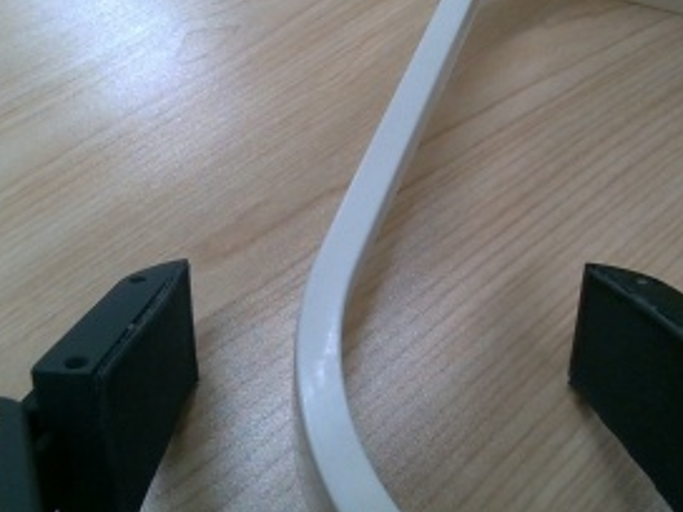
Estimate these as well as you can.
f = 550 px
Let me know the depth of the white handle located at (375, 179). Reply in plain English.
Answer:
The range from the camera to the white handle located at (375, 179) is 8.9 centimeters.
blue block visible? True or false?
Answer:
false
